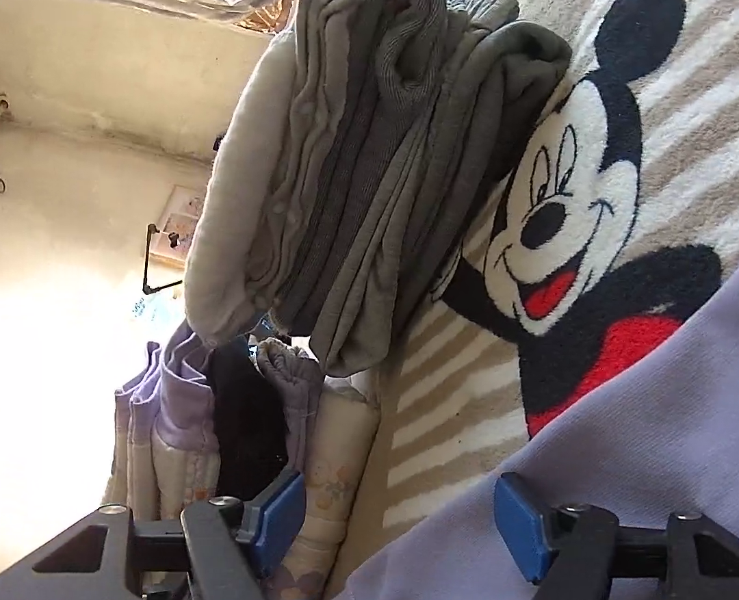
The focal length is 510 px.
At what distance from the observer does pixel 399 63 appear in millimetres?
250

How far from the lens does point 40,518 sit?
1.250 meters

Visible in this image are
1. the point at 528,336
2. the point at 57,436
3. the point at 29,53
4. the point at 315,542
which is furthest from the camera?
the point at 29,53

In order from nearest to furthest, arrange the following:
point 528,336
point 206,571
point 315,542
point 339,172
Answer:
point 206,571 < point 528,336 < point 339,172 < point 315,542

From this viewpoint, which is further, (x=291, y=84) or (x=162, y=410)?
(x=162, y=410)

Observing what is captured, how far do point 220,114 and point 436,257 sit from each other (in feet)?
6.022

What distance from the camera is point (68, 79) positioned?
66.96 inches

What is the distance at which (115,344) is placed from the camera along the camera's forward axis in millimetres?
1593

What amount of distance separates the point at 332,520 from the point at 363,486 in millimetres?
33

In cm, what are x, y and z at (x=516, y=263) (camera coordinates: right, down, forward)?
(6.7, -1.8, 22.6)

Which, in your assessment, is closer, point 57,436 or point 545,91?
point 545,91

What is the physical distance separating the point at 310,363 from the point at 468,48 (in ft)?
0.722

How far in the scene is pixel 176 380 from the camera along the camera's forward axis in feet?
0.967

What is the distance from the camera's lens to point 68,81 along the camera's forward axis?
67.40 inches

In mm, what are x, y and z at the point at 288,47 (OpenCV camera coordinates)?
(-44, -134, 245)

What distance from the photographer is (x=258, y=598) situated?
0.199 ft

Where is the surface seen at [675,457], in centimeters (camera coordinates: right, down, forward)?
(7.3, 3.6, 10.2)

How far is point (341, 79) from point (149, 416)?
0.227 m

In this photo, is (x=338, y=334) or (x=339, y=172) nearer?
(x=339, y=172)

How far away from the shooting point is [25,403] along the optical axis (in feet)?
4.596

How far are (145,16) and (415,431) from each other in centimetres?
180.4

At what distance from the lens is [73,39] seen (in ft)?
5.012

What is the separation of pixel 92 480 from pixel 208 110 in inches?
55.59
